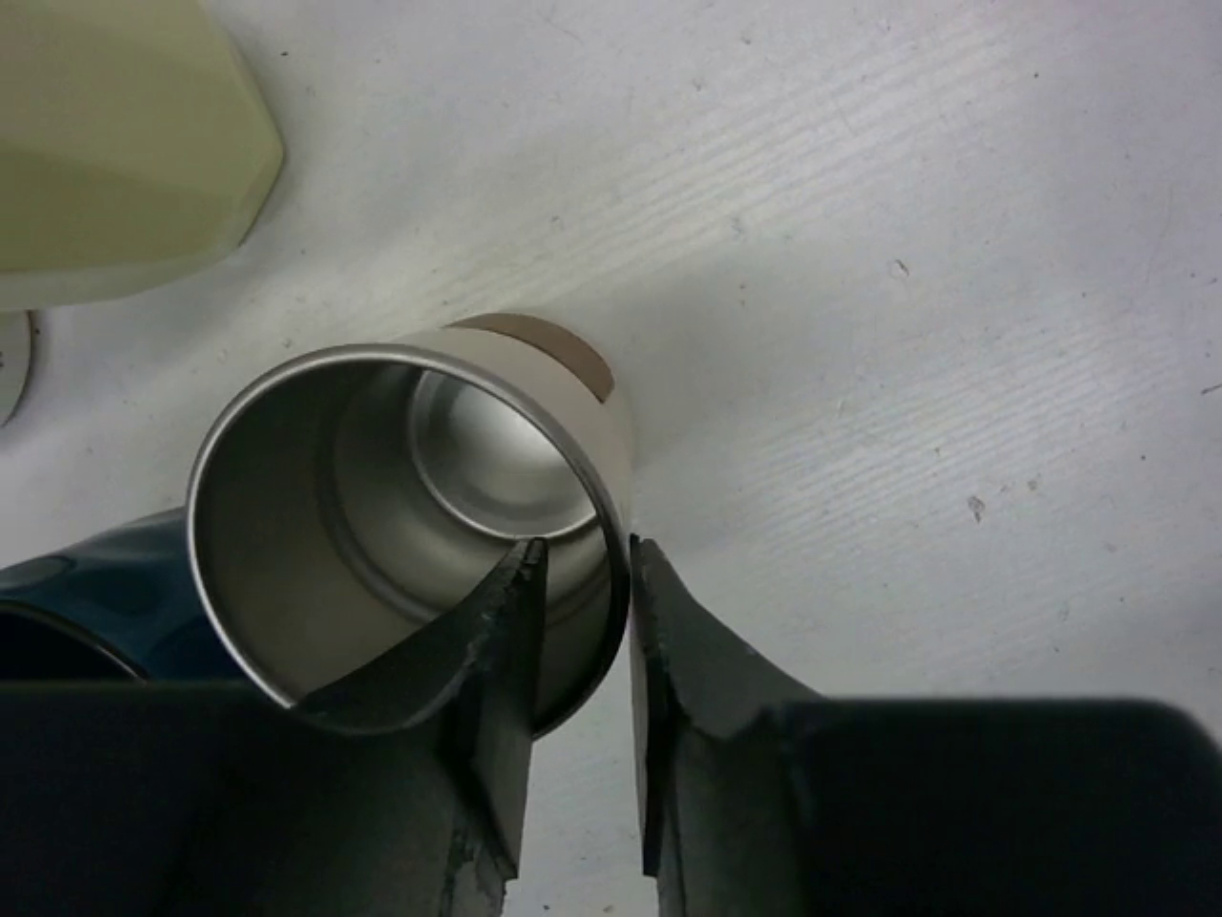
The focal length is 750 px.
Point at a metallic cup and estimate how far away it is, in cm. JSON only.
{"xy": [371, 476], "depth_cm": 17.0}
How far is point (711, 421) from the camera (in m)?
0.197
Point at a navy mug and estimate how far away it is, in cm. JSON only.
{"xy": [107, 606], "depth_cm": 14.7}
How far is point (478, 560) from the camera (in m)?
0.184
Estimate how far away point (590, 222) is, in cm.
18.9
